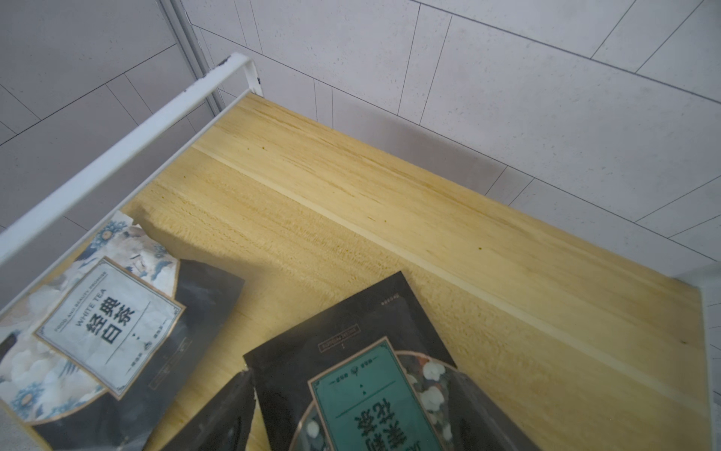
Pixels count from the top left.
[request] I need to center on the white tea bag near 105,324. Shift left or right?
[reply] Left.
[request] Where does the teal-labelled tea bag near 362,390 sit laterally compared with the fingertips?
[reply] 0.4 centimetres to the right.
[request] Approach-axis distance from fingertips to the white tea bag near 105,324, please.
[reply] About 1.7 centimetres.
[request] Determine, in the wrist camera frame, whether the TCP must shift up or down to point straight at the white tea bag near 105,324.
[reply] Up.
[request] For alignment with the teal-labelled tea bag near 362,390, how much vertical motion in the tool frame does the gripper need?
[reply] 0.2 centimetres down.
